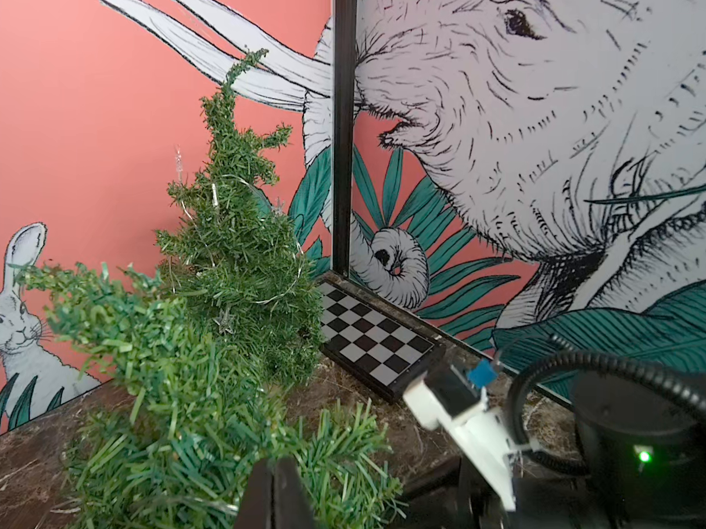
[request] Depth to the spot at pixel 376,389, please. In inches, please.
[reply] 25.0
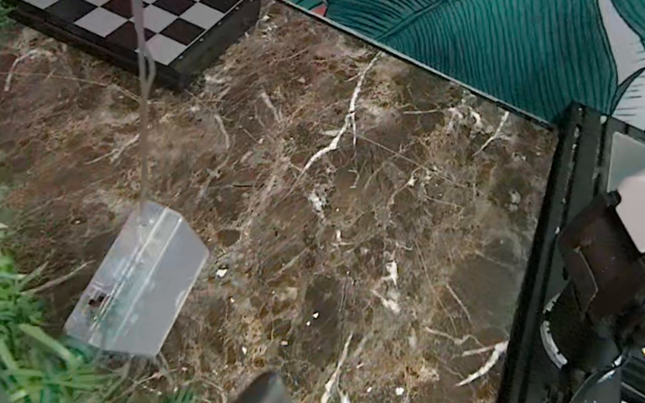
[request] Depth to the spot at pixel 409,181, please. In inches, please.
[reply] 22.0
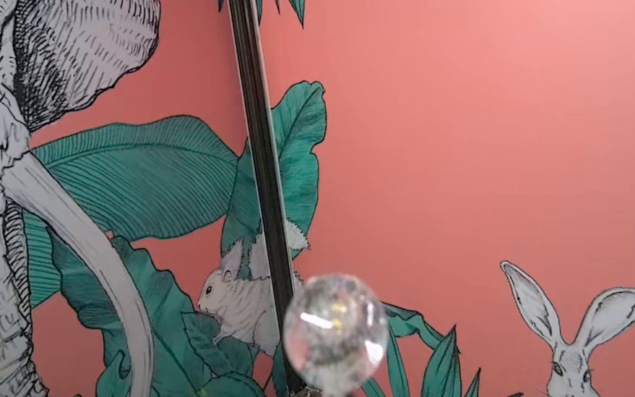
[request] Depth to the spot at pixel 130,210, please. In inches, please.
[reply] 30.7
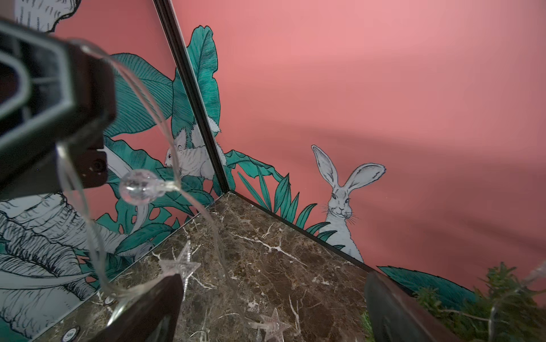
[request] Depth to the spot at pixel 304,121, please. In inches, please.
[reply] 17.9
